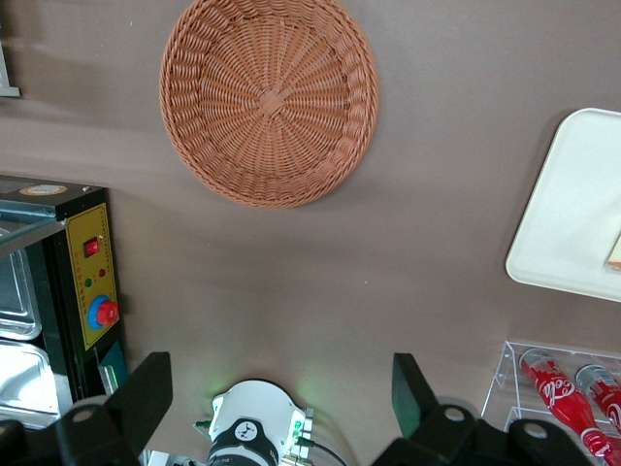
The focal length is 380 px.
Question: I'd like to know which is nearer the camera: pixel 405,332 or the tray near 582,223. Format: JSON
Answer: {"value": "tray near 582,223"}

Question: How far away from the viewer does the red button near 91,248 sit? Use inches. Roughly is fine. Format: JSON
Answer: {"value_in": 24}

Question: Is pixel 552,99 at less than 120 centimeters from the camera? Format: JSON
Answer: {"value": true}

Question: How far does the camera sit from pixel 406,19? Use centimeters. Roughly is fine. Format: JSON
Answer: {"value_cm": 49}

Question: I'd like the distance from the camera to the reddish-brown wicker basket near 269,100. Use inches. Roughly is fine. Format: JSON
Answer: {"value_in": 21}

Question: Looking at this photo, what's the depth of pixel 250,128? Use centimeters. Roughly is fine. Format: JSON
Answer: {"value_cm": 56}

